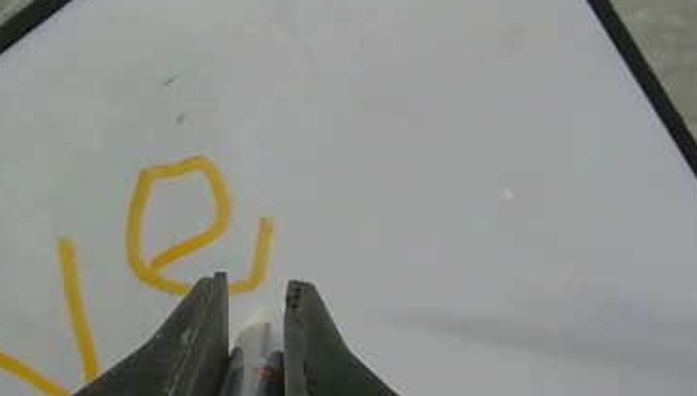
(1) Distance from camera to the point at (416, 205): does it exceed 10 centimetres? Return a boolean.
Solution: true
